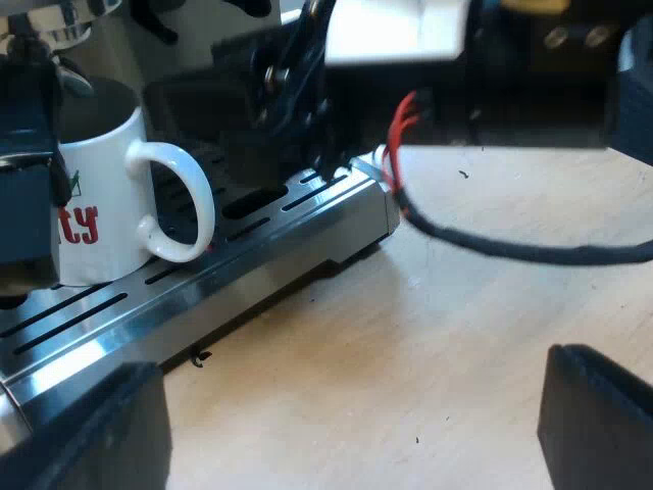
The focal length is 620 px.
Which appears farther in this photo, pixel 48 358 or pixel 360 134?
pixel 48 358

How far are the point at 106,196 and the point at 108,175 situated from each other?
0.49 inches

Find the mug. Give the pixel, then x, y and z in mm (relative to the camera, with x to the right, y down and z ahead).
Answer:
[102,204], at (-121, -29, 325)

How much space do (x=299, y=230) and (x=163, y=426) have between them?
30.1cm

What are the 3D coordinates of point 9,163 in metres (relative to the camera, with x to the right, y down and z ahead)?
(-0.107, -0.032, 0.206)

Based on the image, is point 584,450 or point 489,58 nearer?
point 584,450

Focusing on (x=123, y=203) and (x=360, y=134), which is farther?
(x=123, y=203)

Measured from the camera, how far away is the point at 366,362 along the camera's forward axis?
40.4 cm

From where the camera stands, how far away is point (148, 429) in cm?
10.8

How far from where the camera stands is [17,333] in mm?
327

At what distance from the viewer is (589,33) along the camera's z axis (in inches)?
7.58

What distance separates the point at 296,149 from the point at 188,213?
22.0 centimetres

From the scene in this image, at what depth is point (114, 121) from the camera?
31.9cm

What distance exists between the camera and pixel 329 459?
349mm

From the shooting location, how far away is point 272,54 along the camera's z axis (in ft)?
0.822

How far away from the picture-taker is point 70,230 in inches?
12.84

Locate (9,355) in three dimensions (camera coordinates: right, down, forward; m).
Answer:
(-0.165, 0.048, 0.317)

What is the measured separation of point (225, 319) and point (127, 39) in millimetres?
179

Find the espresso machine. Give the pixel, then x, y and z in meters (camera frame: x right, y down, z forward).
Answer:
[77, 20], at (-0.110, -0.102, 0.266)
